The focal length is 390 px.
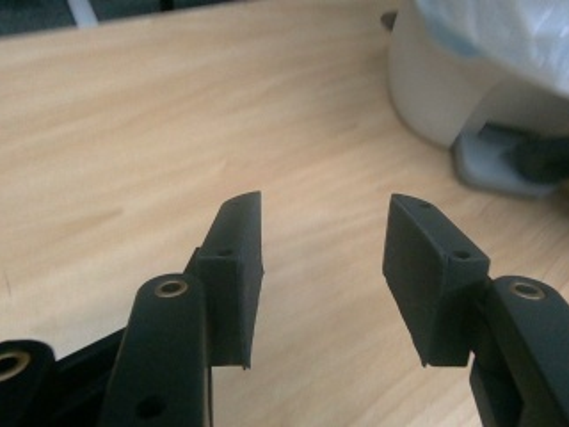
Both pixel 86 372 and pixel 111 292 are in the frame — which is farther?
pixel 111 292

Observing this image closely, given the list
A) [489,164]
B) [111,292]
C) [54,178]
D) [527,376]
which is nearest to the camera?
[527,376]

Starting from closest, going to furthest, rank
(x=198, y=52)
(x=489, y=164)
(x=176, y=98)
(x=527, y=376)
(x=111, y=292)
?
(x=527, y=376) → (x=111, y=292) → (x=489, y=164) → (x=176, y=98) → (x=198, y=52)

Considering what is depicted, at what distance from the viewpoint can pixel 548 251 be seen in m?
0.243

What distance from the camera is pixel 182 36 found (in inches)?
13.13

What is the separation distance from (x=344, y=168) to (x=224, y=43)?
0.164m

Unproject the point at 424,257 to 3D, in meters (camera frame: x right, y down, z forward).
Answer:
(0.030, 0.009, 0.083)

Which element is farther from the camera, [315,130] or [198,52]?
[198,52]

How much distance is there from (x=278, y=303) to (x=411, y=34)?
0.205 metres

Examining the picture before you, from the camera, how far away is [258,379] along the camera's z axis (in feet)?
0.591

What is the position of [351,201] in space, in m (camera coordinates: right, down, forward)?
(0.043, -0.007, 0.248)

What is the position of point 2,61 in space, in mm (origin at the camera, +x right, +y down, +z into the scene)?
(-209, -113, 287)

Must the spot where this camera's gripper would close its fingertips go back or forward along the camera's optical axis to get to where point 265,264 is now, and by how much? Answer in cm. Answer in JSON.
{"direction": "forward", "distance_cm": 10.2}

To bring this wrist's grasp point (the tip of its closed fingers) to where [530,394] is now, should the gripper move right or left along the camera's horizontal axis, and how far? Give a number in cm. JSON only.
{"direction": "right", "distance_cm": 2.3}

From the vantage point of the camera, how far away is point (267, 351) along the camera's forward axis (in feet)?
0.617

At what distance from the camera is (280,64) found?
326 mm

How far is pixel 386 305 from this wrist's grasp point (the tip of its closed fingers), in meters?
0.114

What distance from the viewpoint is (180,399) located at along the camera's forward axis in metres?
0.049

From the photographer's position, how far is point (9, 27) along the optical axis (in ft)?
4.440

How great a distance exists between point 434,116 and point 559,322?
236mm

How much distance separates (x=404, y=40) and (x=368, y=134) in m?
0.071

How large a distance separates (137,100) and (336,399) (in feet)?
0.775

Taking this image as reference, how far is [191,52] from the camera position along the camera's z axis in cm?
32.1

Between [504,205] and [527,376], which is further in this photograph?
[504,205]

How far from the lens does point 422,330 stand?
8.4cm

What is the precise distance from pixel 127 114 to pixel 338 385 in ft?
0.724

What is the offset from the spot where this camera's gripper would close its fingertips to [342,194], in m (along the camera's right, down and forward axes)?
(0.026, -0.020, 0.138)
